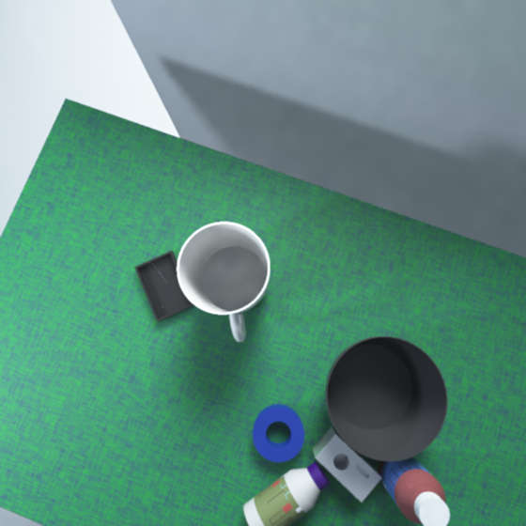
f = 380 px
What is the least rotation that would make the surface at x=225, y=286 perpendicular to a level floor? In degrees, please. 90
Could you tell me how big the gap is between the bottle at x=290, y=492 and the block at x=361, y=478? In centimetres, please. 0.4
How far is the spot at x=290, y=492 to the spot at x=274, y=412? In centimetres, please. 8.8
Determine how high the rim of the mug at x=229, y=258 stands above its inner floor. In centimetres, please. 11.9
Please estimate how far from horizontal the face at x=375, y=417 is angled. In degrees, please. 0
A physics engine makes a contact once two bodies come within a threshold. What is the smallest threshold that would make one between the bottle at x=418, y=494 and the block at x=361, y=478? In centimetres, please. 0.4
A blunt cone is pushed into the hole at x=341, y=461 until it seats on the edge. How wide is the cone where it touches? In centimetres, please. 1.9
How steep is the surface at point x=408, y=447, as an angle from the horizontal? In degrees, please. 82
